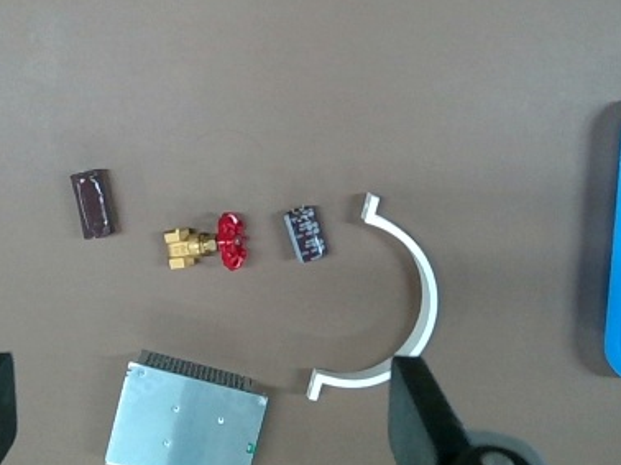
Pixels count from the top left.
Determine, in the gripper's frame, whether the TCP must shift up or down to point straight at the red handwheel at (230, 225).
down
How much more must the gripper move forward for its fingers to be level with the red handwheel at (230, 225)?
approximately 0.404 m
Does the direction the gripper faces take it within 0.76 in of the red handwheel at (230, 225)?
no
